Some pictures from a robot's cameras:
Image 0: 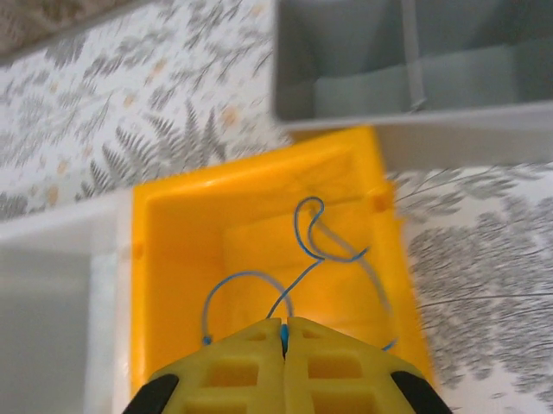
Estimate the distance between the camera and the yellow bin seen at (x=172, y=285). Roughly 16.9 centimeters.
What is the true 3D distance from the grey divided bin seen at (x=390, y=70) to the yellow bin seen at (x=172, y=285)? Roughly 18.7 centimeters.
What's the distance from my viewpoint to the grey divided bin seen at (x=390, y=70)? Roughly 21.9 centimeters.
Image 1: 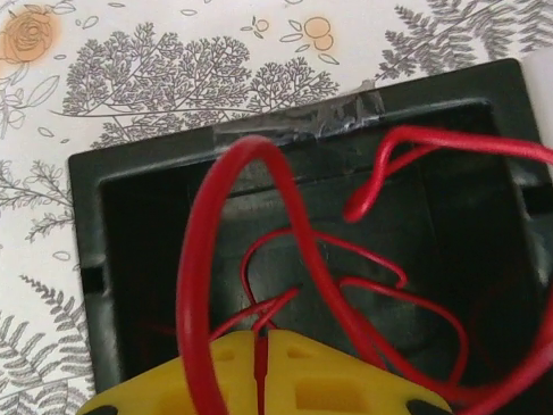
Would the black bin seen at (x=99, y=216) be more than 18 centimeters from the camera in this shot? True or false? False.
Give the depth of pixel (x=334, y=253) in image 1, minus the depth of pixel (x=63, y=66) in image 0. -16.1 centimeters.
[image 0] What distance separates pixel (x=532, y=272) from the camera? Roughly 17.2 centimeters.
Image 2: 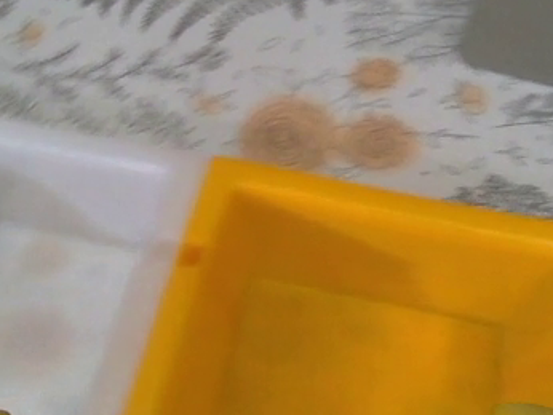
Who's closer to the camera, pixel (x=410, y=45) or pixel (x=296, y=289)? Pixel (x=296, y=289).
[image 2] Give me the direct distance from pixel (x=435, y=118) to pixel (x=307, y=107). Roughly 5.9 centimeters.
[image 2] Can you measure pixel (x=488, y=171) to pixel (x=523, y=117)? Roughly 3.5 centimeters.
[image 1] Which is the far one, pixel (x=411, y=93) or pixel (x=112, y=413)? Pixel (x=411, y=93).
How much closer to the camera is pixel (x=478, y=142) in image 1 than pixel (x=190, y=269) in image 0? 8.8 centimeters.
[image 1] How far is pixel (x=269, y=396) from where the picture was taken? Roughly 6.7 centimeters.
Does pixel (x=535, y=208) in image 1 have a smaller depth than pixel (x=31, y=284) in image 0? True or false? True.
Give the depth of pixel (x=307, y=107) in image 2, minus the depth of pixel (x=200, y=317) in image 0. 11.2 centimeters.
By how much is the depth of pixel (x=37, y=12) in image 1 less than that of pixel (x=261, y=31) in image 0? 6.0 centimeters.
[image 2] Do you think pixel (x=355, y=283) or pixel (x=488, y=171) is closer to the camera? Pixel (x=355, y=283).
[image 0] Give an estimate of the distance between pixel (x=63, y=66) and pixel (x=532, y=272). Roughly 43.4 centimeters.
